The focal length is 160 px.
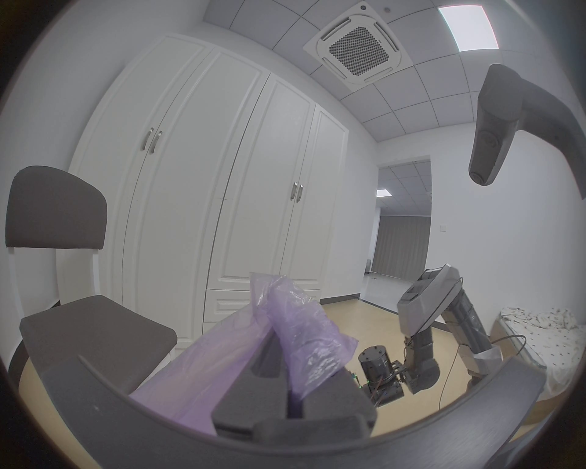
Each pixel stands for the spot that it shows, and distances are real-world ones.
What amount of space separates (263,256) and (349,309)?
1.70 meters

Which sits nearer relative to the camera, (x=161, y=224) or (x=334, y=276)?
(x=161, y=224)

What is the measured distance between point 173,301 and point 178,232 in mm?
326

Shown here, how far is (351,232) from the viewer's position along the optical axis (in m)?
2.24

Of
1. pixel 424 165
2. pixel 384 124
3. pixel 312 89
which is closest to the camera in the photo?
pixel 312 89

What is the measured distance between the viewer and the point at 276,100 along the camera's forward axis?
2.585 feet

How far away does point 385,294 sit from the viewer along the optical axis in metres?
3.08

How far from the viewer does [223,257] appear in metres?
0.72

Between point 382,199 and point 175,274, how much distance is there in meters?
5.77

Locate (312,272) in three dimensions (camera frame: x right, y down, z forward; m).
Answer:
(0.139, 0.257, 1.077)

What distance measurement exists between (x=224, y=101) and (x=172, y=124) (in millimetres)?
288

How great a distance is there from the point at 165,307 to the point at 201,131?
84.0 centimetres

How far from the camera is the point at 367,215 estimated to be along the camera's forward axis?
2.48 meters

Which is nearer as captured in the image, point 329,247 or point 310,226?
point 310,226

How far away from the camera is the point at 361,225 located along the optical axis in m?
2.38

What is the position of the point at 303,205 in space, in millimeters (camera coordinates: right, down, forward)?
(68, -184, 978)

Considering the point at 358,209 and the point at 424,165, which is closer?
the point at 358,209

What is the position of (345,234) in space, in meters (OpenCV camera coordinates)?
(0.736, -0.015, 2.158)

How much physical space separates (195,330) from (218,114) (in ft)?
3.58

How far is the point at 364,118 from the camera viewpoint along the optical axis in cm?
210.3

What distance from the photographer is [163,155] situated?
1.698 feet

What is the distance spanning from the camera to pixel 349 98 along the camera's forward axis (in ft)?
5.87

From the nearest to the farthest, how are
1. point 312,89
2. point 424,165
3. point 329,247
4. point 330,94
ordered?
point 329,247 → point 312,89 → point 330,94 → point 424,165
